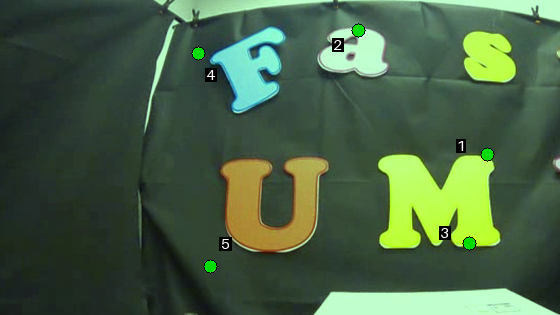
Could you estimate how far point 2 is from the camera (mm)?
1139 millimeters from the camera.
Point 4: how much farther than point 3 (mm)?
About 425 millimeters.
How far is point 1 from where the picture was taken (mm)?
Maybe 874 millimeters.
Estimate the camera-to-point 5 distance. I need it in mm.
Point 5 sits about 923 millimeters away.
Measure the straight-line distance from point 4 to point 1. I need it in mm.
My estimate is 1086 millimeters.
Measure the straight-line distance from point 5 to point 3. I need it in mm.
Estimated: 753 millimeters.
